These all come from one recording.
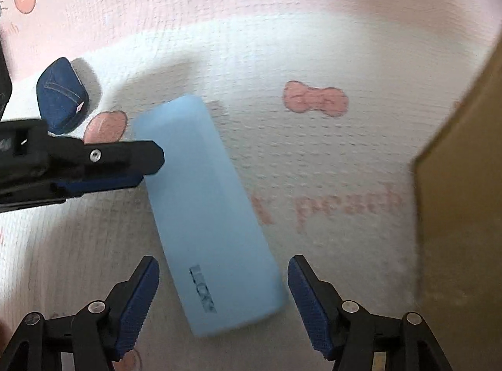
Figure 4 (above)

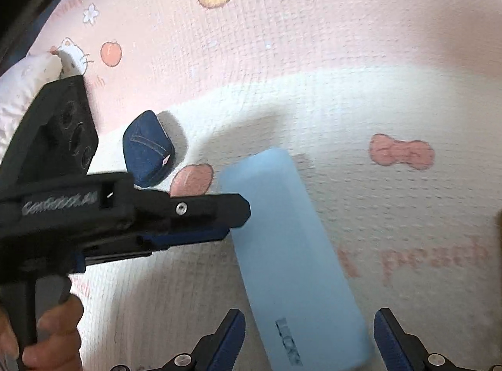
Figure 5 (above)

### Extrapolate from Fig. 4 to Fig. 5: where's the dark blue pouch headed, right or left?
right

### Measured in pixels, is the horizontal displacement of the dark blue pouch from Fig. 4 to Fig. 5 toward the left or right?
right

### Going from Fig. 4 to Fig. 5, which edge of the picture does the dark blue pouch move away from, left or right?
left

